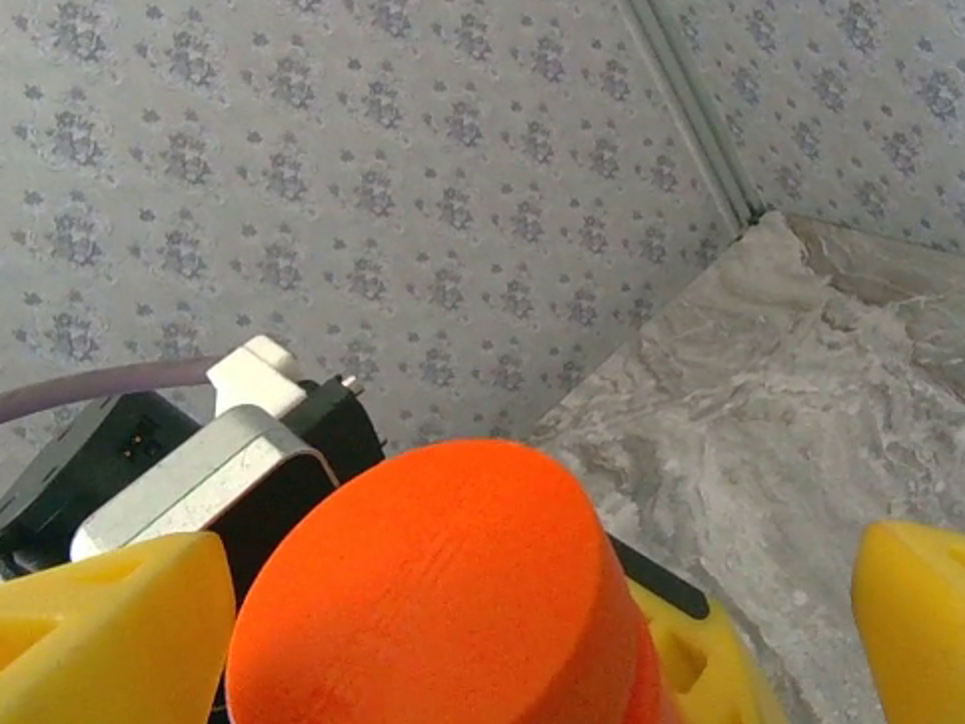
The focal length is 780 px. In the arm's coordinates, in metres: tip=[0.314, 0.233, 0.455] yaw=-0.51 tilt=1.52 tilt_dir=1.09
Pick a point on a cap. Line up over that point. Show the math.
Cap: pixel (432, 589)
Where the gripper would land: (543, 565)
Offset right in the image ≈ -0.013 m
Offset up in the image ≈ -0.001 m
Image right, in the arm's axes = (cos(yaw), sin(yaw)) = (cos(-0.51), sin(-0.51)) = (0.873, -0.488)
Image up, in the arm's axes = (-sin(yaw), cos(yaw)) = (0.488, 0.873)
Move = offset right × image right + offset up × image up = -0.013 × (0.873, -0.488) + (-0.001) × (0.488, 0.873) = (-0.012, 0.005) m
Goal = tip + move = (0.314, 0.233) + (-0.012, 0.005) = (0.302, 0.238) m
Distance to move = √((-0.012)² + 0.005²) = 0.013 m
Lined up to begin with (within 0.02 m)? 0.013 < 0.02, so yes
